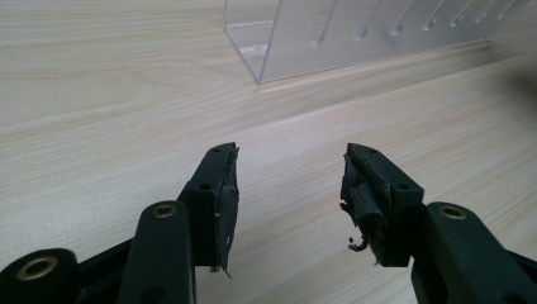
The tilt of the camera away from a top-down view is 35°.
